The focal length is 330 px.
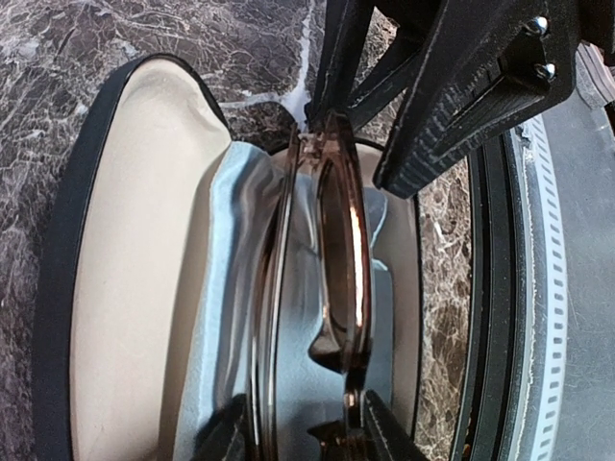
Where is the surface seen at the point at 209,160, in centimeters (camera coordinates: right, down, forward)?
(-2.7, -2.2, 9.7)

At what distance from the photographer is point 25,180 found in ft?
0.301

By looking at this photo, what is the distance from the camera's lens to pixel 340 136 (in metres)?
0.084

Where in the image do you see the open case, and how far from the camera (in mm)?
(56, 288), 45 mm

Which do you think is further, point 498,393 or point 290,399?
point 498,393

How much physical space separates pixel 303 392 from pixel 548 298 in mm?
200

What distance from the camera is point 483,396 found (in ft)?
0.476

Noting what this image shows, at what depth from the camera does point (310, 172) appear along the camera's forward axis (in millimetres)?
100

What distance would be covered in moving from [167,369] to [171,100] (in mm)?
71

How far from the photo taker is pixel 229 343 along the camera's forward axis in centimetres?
8.8

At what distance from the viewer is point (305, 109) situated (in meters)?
0.144

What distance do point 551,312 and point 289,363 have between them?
20.4cm

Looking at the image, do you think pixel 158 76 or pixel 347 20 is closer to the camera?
pixel 158 76

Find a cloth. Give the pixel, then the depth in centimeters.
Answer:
[222, 288], 9.0 centimeters

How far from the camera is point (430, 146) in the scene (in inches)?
3.26

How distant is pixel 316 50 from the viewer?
0.158 metres

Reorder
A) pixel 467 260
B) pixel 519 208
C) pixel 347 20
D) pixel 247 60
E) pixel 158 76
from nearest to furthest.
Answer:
1. pixel 158 76
2. pixel 347 20
3. pixel 247 60
4. pixel 467 260
5. pixel 519 208

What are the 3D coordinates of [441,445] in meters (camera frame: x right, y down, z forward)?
(0.070, 0.105, 0.129)

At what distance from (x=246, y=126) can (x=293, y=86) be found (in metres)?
0.034
